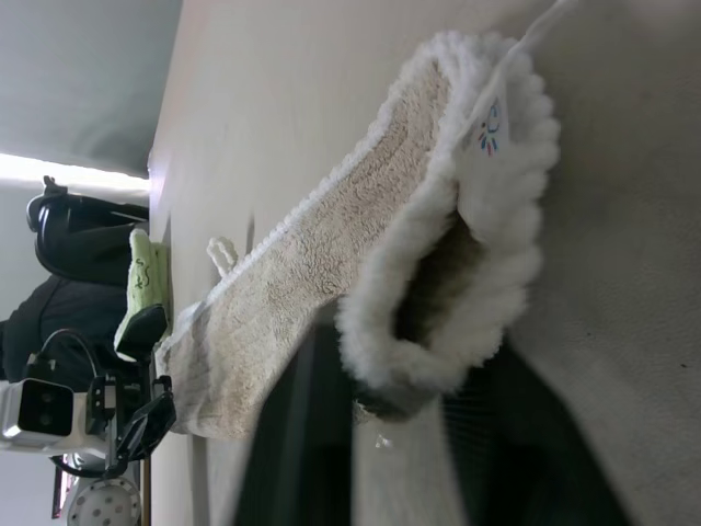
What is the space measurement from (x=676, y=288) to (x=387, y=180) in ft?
0.242

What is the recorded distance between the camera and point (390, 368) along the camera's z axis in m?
0.064

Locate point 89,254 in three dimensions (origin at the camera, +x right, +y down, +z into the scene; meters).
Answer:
(-0.640, -0.022, 1.072)

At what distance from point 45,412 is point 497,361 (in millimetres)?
373

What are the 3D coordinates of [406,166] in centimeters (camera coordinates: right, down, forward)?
(1.7, -2.7, 11.9)

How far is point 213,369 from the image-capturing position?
284 millimetres

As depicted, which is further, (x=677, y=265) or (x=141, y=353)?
(x=141, y=353)

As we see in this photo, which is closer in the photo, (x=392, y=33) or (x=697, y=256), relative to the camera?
(x=697, y=256)

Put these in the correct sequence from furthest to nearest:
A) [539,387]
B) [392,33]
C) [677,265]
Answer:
1. [392,33]
2. [677,265]
3. [539,387]

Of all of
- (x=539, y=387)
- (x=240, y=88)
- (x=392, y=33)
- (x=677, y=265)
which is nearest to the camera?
(x=539, y=387)

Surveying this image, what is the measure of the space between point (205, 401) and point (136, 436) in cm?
6.5

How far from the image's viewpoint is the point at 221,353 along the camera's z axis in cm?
25.9

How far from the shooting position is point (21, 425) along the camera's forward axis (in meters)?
0.308

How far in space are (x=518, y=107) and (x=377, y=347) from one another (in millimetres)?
55

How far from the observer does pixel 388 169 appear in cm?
12.6

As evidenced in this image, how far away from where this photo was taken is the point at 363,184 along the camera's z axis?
134 mm

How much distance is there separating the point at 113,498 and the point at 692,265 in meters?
0.460

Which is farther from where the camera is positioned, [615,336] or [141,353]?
[141,353]

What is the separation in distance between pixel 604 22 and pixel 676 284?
6.1 cm

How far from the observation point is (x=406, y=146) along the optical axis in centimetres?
12.0

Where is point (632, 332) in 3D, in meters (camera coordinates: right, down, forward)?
(0.060, 0.014, 0.090)

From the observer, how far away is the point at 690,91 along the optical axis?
0.083 meters

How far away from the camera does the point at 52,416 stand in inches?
12.83
